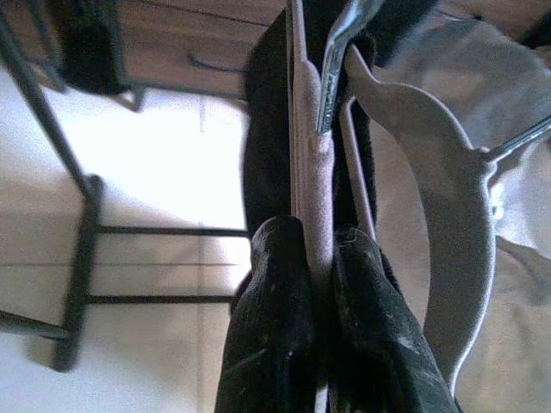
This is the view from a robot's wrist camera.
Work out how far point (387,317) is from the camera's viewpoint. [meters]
0.061
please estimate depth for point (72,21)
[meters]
0.802
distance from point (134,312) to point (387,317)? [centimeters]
81.2
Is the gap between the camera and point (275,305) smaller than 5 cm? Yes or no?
no
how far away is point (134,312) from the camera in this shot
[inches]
30.2
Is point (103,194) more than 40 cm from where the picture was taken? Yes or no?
yes
